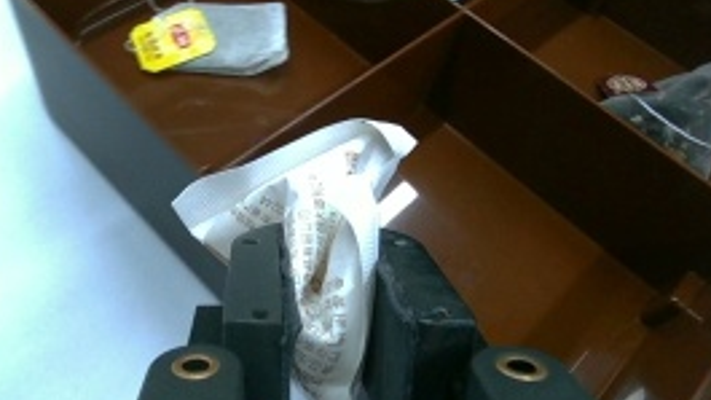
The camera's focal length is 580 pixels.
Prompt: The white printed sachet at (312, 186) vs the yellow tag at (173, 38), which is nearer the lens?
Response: the white printed sachet

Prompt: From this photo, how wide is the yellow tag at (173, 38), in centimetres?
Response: 3.3cm

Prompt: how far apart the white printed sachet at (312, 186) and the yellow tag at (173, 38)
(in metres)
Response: 0.163m

